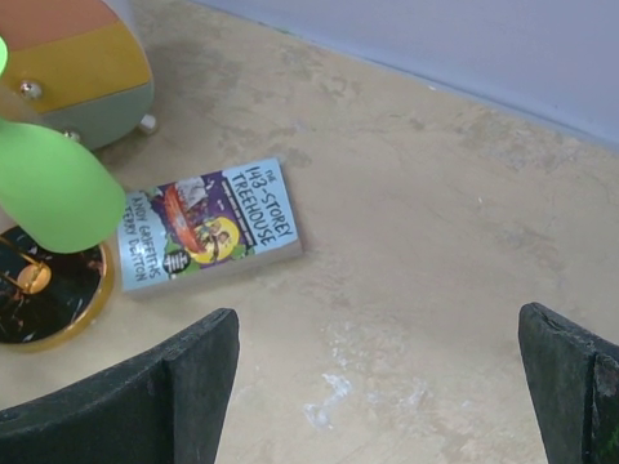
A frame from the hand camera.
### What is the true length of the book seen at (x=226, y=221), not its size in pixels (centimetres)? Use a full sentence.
The overall length of the book seen at (x=226, y=221) works out to 19.9 centimetres.

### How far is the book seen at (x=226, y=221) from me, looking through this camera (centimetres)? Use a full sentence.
The book seen at (x=226, y=221) is at a depth of 58.6 centimetres.

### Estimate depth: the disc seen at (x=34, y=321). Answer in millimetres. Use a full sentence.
The disc seen at (x=34, y=321) has a depth from the camera of 534 millimetres.

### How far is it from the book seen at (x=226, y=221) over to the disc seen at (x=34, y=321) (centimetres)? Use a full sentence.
Measured point to point, the book seen at (x=226, y=221) and the disc seen at (x=34, y=321) are 22.7 centimetres apart.

